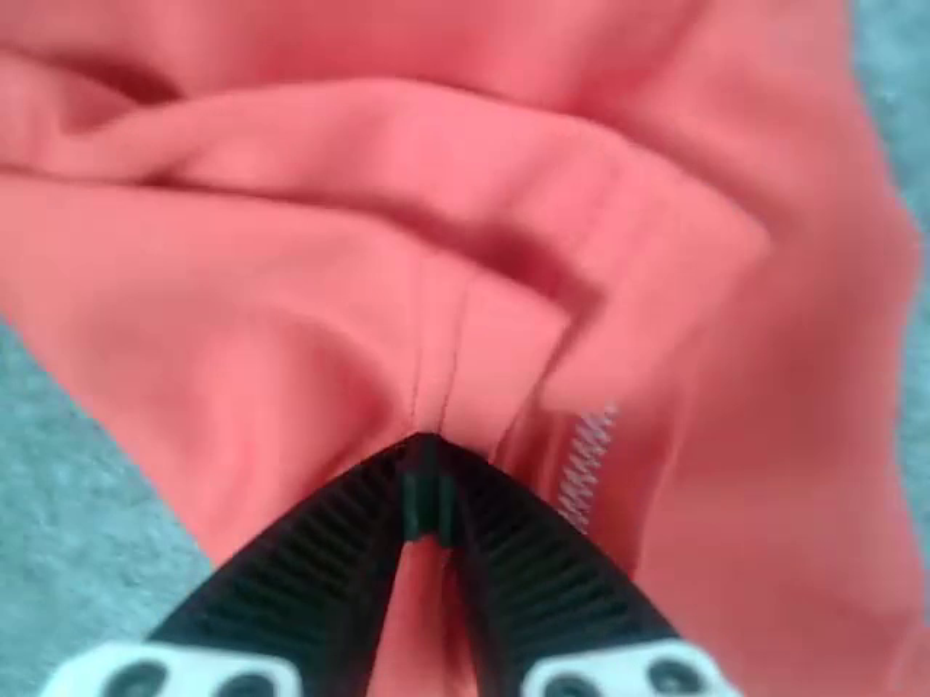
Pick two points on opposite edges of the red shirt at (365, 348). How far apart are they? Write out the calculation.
Actual size ≈ 14.8 cm
Edge pixels: (28, 348), (900, 348)
Size in pixels = 900 - 28 = 872 px
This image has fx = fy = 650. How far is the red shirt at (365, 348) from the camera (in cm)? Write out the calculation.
Depth = focal length × actual size / size in pixels = 650 × 14.8 / 872 = 11.0 cm
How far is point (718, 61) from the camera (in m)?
0.095
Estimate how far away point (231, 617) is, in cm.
8.1
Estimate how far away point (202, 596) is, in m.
0.084
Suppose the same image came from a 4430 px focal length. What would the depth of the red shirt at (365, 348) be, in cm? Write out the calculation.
Depth = focal length × actual size / size in pixels = 4430 × 14.8 / 872 = 75.2 cm
